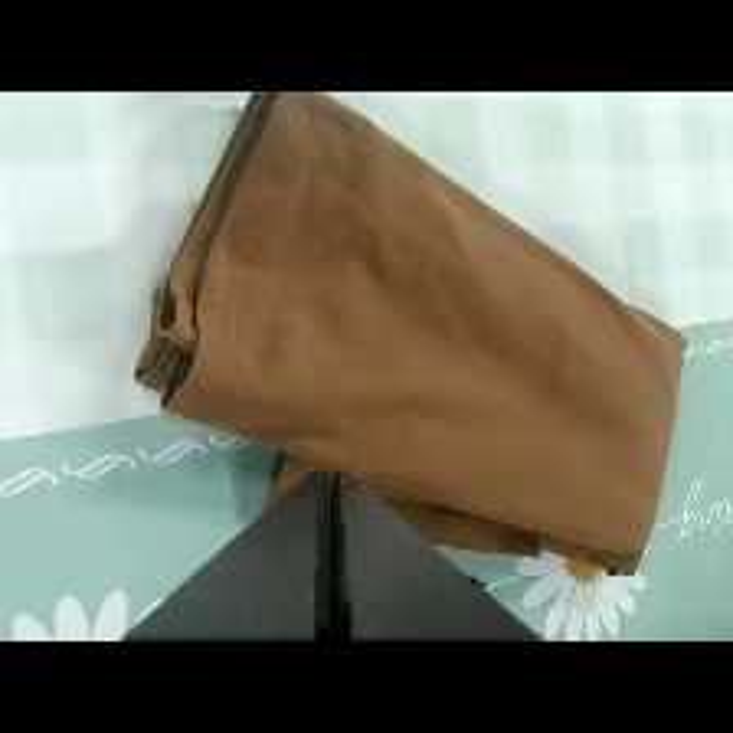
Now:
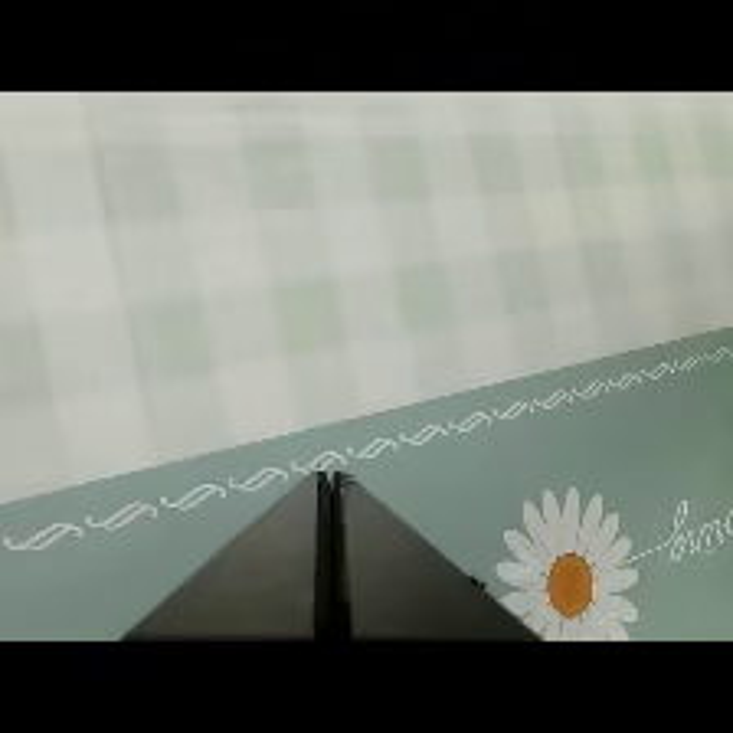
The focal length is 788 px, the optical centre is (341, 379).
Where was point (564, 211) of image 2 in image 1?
[606, 187]
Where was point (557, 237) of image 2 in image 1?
[598, 212]
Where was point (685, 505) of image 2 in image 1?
[698, 485]
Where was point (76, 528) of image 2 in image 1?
[127, 463]
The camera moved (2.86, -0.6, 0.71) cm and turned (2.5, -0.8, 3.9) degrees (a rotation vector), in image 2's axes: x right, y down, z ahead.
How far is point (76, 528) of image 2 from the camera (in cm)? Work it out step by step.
Same point in image 1: (127, 463)
Lens distortion: small
Without the rotation = (127, 463) rotated by (-2.5, 0.8, -3.9) degrees = (145, 512)
Parallax in x = 145 - 76 = 69 px
Pixels from centre = 145 - 341 = -196 px
Depth = (focal length * move right - pixels from centre * move ahead) / parallax = (788 * 2.86 - (-196) * 0.71) / 69 = (2253.68 - (-139.16)) / 69 = 2392.84 / 69 = 34.7 cm
